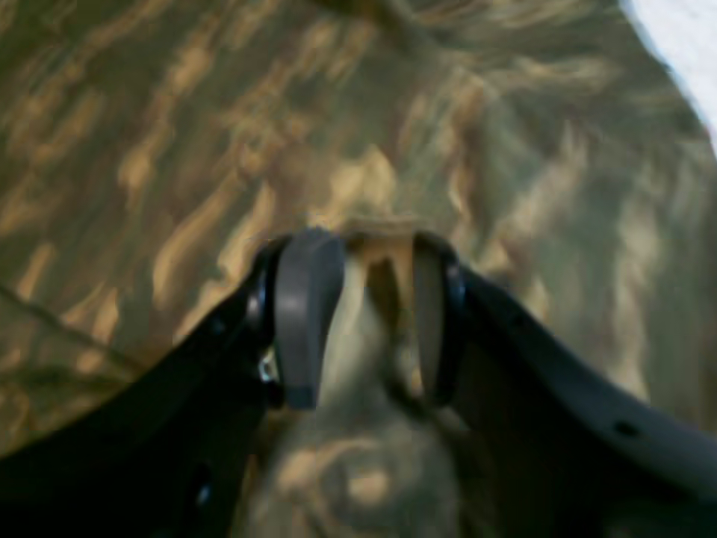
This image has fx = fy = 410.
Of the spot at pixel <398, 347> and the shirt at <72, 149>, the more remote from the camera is the shirt at <72, 149>.
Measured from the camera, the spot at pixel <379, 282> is 23.0 centimetres away.
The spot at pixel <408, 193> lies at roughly 24.4 centimetres from the camera.
